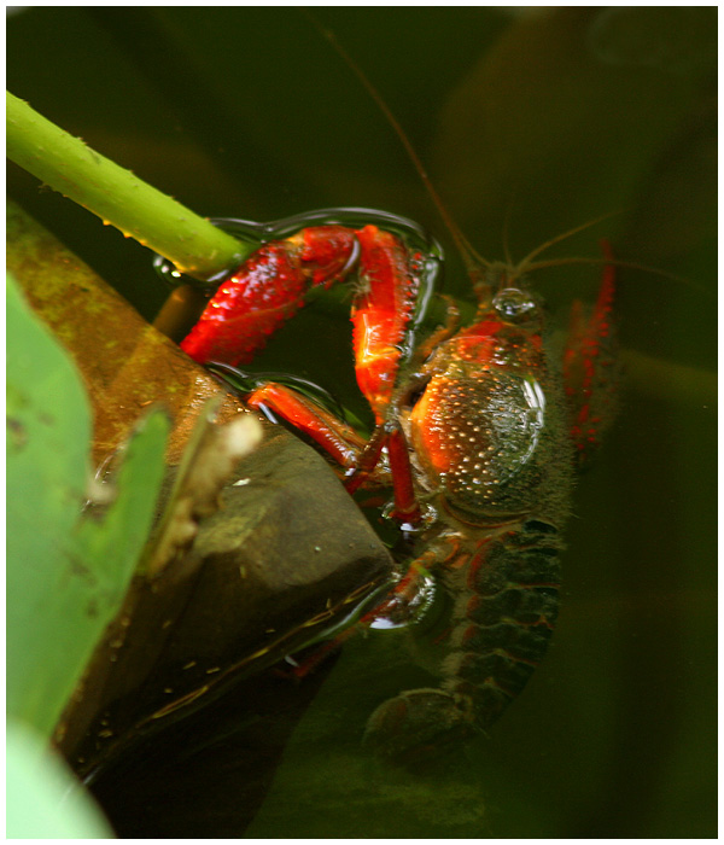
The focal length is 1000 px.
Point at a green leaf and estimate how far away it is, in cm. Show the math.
Location: (54, 520)
Endpoints: (11, 281), (51, 730)
Span in pixels = √((51 − 11)² + (730 − 281)²) = 451 px
True span ≈ 8.0 cm
Distance = focal length × true span / span in pixels = 1000 × 8.0 / 451 = 17.7 cm
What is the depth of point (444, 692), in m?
0.26
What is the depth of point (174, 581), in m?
0.22
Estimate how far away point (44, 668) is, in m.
0.18
